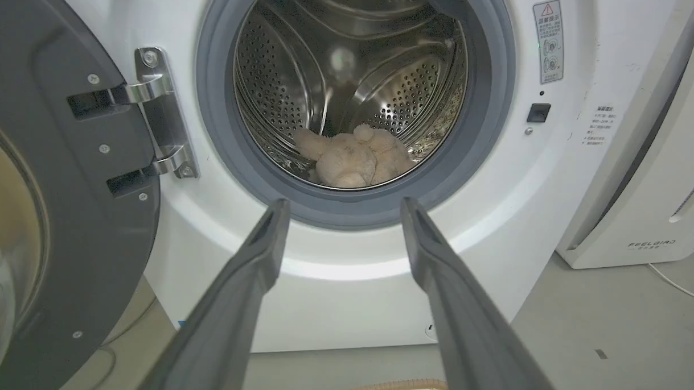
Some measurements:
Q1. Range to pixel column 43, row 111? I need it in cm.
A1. Roughly 19.8 cm from the viewpoint.

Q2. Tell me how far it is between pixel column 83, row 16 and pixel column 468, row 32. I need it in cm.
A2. The distance is about 36.1 cm.

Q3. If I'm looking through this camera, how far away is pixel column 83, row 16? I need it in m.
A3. About 0.219 m from the camera.

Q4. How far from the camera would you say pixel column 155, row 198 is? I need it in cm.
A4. 28.6 cm, roughly.

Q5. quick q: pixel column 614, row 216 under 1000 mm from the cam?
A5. Yes

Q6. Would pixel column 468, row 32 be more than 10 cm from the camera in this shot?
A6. Yes

